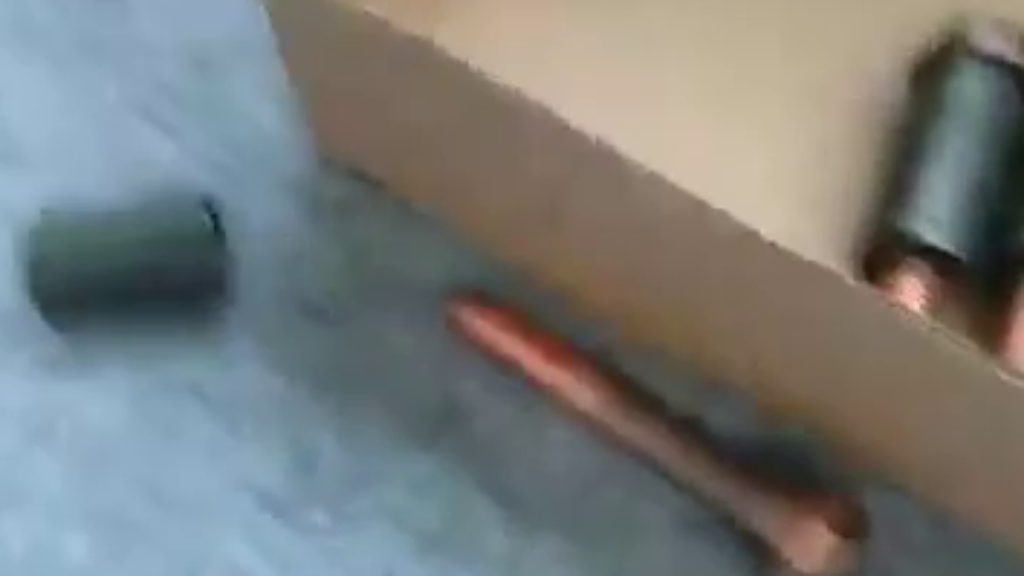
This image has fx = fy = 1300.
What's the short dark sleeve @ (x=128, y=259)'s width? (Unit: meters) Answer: 0.02 meters
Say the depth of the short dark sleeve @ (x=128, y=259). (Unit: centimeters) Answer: 23 centimeters
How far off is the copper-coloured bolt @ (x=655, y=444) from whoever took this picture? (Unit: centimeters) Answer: 21 centimeters
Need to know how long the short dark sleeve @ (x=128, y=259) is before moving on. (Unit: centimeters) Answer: 4 centimeters
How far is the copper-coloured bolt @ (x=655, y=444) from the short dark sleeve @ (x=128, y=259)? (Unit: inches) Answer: 4 inches
